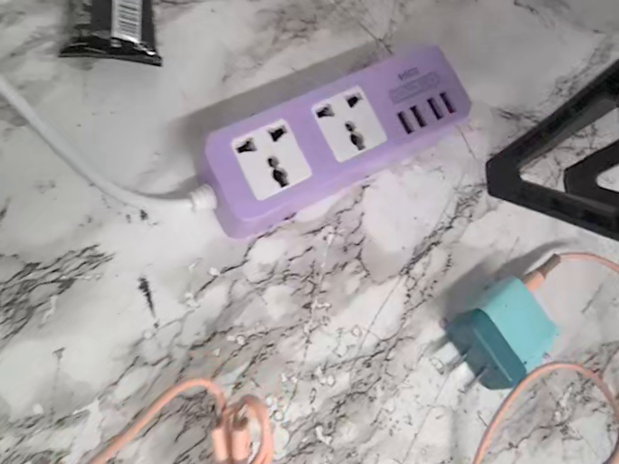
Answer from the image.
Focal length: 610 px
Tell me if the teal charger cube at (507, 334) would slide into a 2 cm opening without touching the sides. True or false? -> False.
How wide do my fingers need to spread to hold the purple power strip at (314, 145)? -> It's about 5.1 cm across.
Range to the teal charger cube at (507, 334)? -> 31.8 cm or so.
